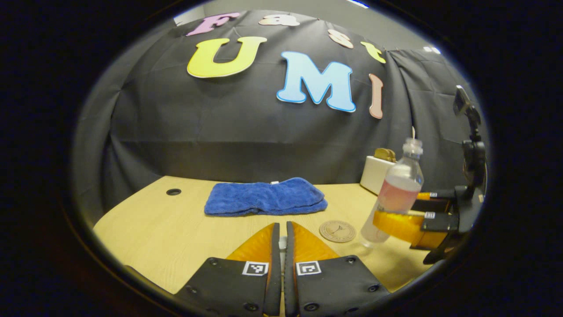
Which is nearest the camera out of the point at <323, 165> and the coaster seen at <337, 231>?
The coaster seen at <337, 231>.
what is distance of the table seen at <176, 229> to the camera
Approx. 0.219 m.
What's the depth to the point at <320, 161>?
Approx. 0.614 m.
